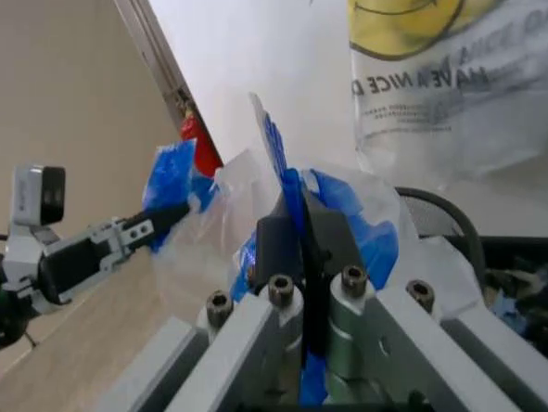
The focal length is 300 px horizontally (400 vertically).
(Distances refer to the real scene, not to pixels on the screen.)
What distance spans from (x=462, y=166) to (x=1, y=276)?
19.48 inches

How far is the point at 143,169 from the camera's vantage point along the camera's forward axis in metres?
2.158

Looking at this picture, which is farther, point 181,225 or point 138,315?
point 138,315

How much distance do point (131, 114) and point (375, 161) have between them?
2128 millimetres

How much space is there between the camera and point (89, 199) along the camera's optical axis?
6.449ft

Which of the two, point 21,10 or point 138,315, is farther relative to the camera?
point 21,10

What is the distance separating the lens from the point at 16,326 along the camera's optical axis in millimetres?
265

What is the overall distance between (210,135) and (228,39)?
0.311m

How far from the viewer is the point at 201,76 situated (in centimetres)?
87.6

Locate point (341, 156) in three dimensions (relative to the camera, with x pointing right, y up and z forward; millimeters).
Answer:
(145, 81, 654)

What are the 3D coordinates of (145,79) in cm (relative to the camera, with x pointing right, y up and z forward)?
(-94.1, 69.3, 214.0)

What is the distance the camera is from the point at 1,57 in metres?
1.669

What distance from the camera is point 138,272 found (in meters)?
1.773

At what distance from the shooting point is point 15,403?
1.341m

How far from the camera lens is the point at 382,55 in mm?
361

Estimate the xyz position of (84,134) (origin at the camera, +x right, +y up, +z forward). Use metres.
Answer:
(-1.259, 0.359, 1.934)

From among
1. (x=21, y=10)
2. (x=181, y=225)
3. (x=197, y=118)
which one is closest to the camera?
(x=181, y=225)

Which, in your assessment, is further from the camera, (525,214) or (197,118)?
(197,118)

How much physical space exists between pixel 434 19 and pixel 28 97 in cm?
221.0

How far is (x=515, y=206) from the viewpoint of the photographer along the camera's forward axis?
46.7 centimetres

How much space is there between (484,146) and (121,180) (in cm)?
217.0

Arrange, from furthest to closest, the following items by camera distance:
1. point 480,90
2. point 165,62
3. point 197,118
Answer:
point 165,62 > point 197,118 > point 480,90

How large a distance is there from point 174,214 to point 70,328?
73.50 inches
